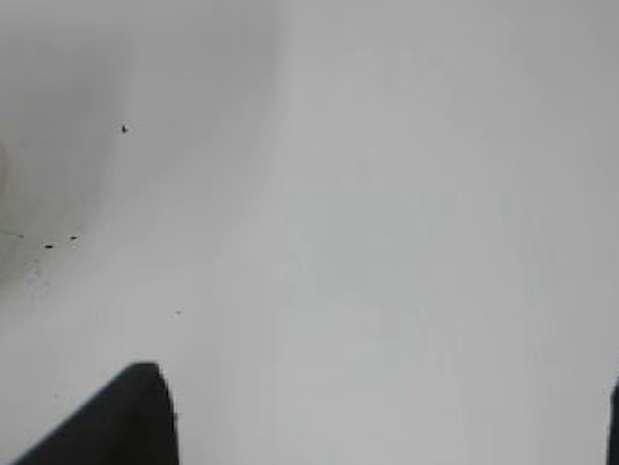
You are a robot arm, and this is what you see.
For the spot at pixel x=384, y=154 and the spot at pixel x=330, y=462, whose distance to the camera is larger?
It would be the spot at pixel x=384, y=154.

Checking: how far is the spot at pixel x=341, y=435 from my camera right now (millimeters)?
I'd say 356 mm.

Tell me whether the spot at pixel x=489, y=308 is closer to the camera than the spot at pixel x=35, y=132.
Yep.

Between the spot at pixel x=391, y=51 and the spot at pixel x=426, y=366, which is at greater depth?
It's the spot at pixel x=391, y=51.

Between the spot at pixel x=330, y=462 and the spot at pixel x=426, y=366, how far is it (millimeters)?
Roughly 56 mm.

